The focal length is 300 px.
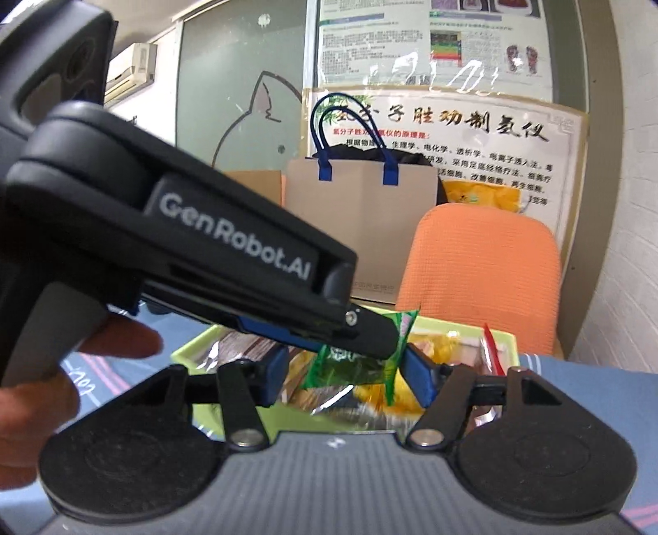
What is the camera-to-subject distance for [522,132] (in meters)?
0.724

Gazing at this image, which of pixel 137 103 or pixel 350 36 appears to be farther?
pixel 137 103

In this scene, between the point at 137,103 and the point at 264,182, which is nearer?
the point at 264,182

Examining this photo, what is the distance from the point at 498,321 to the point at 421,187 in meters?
0.373

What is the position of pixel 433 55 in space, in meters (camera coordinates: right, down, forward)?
(0.296, -0.684, 0.748)

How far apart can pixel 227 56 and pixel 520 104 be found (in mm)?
1216

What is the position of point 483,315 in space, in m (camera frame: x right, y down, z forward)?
(0.312, 0.088, 0.606)

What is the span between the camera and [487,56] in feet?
2.216

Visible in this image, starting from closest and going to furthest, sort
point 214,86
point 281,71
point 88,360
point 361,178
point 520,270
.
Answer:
point 88,360, point 520,270, point 361,178, point 281,71, point 214,86

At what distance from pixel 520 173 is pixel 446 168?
0.242m

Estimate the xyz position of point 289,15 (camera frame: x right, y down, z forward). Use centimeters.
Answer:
(-19.8, -103.2, 88.9)

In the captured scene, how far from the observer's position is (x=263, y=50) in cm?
99.7

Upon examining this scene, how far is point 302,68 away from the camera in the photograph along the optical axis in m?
0.962

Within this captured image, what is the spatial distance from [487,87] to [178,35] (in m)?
1.572

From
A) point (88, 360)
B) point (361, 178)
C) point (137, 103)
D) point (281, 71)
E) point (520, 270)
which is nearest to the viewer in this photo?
point (88, 360)

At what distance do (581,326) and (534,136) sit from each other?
2.187ft

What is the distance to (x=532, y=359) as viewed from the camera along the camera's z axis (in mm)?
353

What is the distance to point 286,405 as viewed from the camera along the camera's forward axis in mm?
193

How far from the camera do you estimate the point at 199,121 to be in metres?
1.255

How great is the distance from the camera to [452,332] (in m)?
0.291

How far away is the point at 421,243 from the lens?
65.1cm

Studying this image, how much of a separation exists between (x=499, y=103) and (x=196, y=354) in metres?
0.965

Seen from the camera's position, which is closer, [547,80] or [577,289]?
[547,80]
